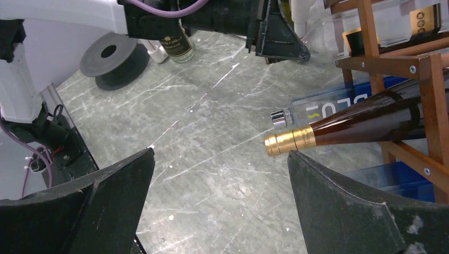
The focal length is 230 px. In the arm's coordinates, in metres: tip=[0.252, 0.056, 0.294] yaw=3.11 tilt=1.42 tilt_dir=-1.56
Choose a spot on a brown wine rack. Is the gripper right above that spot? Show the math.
Brown wine rack: pixel (403, 60)
Where the gripper would land: (273, 222)
Gap right in the image ≈ 0.164 m
Gap up in the image ≈ 0.110 m
Image right, in the arm's axes = (cos(yaw), sin(yaw)) = (cos(3.11), sin(3.11)) = (-1.000, 0.032)
Image up, in the arm's axes = (-sin(yaw), cos(yaw)) = (-0.032, -1.000)
Move = gap right * image right + gap up * image up = 0.164 * (-1.000, 0.032) + 0.110 * (-0.032, -1.000) = (-0.168, -0.105) m
Target = tip + move = (0.252, 0.056) + (-0.168, -0.105) = (0.084, -0.049) m
Distance to move = sqrt((-0.168)^2 + (-0.105)^2) = 0.198 m
Lined up (within 0.02 m)? 0.198 >= 0.02, so no
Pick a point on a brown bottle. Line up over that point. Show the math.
Brown bottle: pixel (384, 118)
Where the gripper would land: (273, 222)
Gap right in the image ≈ 0.155 m
Gap up in the image ≈ 0.084 m
Image right, in the arm's axes = (cos(yaw), sin(yaw)) = (cos(3.11), sin(3.11)) = (-1.000, 0.032)
Image up, in the arm's axes = (-sin(yaw), cos(yaw)) = (-0.032, -1.000)
Move = gap right * image right + gap up * image up = 0.155 * (-1.000, 0.032) + 0.084 * (-0.032, -1.000) = (-0.158, -0.079) m
Target = tip + move = (0.252, 0.056) + (-0.158, -0.079) = (0.094, -0.023) m
Distance to move = sqrt((-0.158)^2 + (-0.079)^2) = 0.177 m
Lined up before moving (within 0.02 m)? 0.177 >= 0.02, so no
